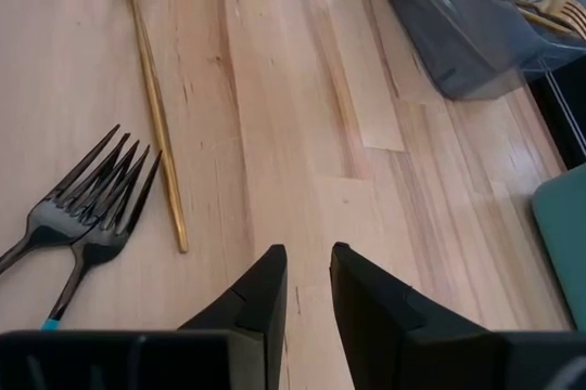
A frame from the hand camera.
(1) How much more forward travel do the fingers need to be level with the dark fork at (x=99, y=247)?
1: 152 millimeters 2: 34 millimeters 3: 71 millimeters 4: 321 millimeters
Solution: 2: 34 millimeters
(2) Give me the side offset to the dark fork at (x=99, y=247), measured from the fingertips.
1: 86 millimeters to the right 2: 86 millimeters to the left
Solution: 2: 86 millimeters to the left
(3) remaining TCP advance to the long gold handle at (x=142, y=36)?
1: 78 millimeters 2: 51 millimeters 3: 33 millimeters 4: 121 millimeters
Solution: 4: 121 millimeters
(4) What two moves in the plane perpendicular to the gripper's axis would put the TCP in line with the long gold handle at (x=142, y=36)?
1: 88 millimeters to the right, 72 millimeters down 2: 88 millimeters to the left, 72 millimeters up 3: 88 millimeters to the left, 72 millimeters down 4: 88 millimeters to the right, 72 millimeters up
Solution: 2: 88 millimeters to the left, 72 millimeters up
